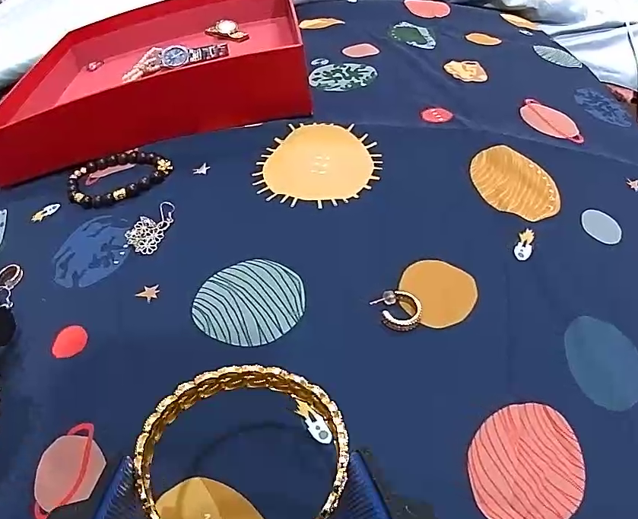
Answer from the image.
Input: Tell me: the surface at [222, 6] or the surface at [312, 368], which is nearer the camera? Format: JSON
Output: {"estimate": "surface at [312, 368]"}
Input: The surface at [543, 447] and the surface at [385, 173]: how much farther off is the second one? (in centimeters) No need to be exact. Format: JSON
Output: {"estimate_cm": 10}
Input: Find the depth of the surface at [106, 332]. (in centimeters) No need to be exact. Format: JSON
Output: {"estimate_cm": 20}
